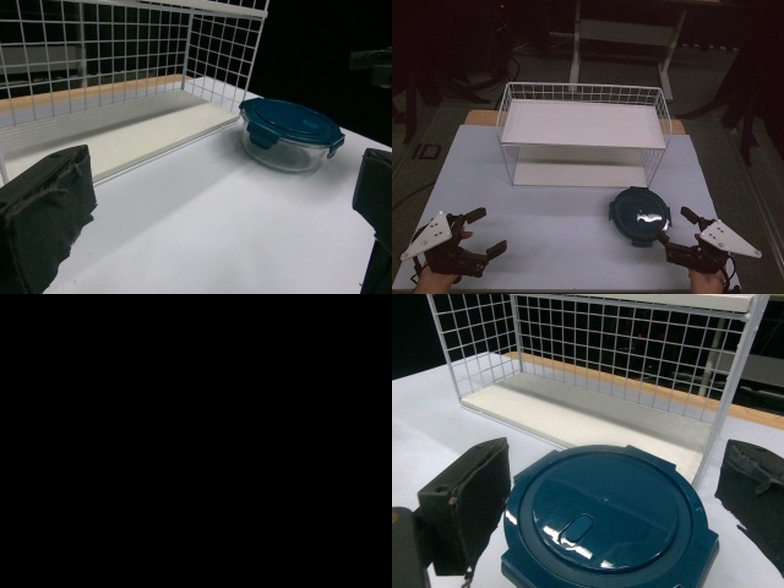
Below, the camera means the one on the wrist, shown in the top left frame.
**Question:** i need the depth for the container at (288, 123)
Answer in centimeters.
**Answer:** That's 38.0 centimeters.

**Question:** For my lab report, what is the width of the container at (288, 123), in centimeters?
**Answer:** About 13.2 centimeters across.

